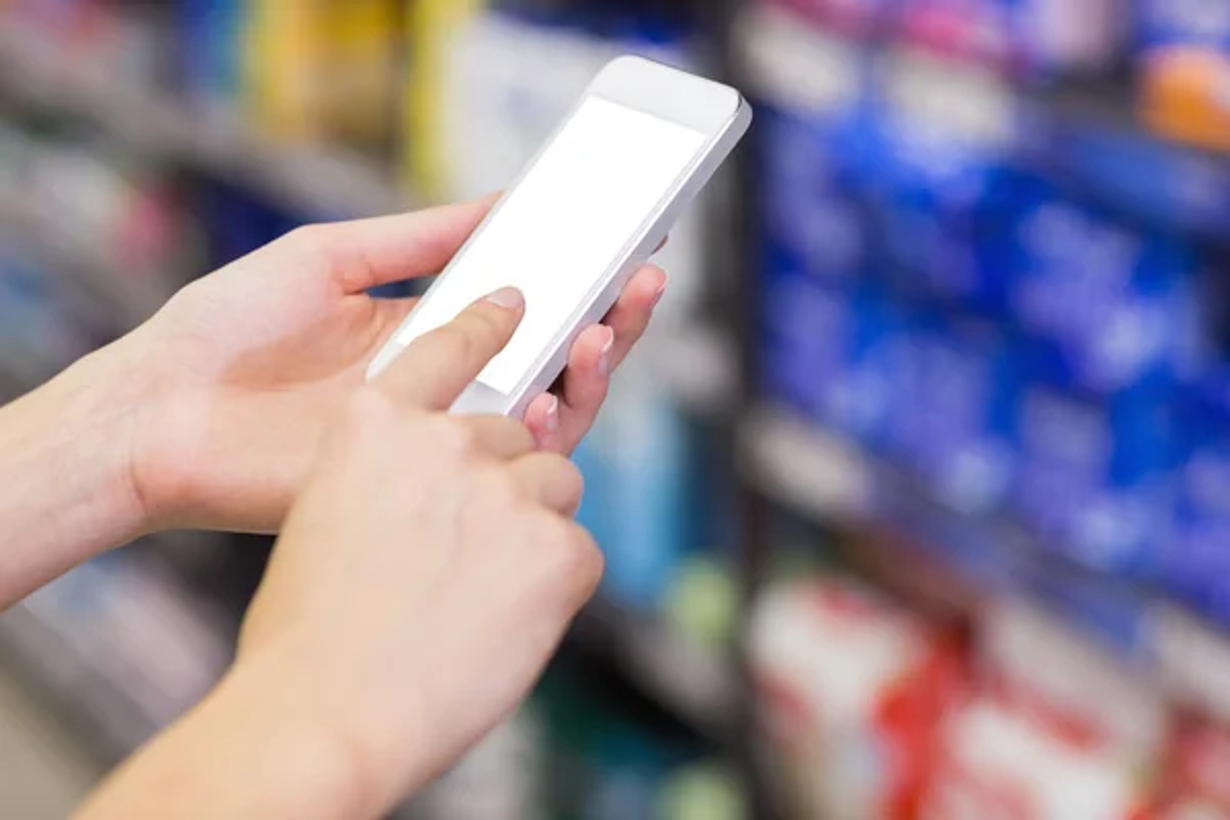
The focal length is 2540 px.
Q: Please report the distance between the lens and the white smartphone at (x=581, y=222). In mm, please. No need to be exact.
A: About 737mm.
